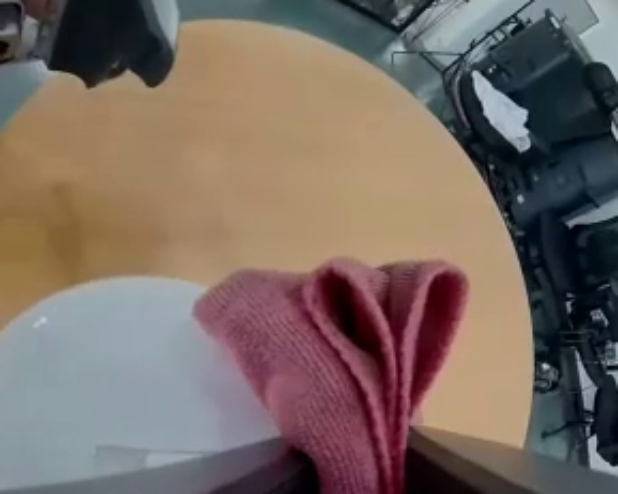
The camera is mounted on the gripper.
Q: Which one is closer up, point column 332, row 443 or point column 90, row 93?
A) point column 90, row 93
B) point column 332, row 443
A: B)
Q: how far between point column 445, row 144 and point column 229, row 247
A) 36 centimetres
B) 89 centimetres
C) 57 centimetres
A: C)
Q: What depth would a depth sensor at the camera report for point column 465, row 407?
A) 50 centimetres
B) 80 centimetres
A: A)
